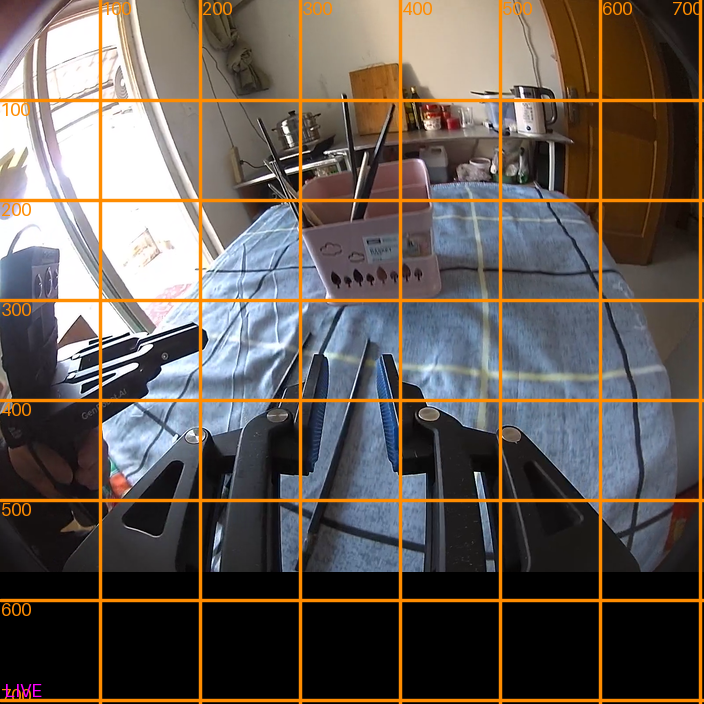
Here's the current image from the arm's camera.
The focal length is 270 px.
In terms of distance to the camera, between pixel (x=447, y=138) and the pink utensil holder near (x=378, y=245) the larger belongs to pixel (x=447, y=138).
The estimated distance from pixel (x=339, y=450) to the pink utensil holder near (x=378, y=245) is 205 millimetres.
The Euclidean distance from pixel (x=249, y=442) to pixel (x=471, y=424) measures 186 millimetres.
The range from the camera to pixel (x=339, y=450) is 202 millimetres.
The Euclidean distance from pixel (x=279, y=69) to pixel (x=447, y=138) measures 1262 millimetres.
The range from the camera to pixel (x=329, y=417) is 228 millimetres.
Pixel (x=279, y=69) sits 1301 millimetres from the camera.
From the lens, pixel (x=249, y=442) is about 64 millimetres away.
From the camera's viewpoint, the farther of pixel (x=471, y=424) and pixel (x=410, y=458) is pixel (x=471, y=424).
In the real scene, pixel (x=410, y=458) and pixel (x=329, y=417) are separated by 178 millimetres, point to point.
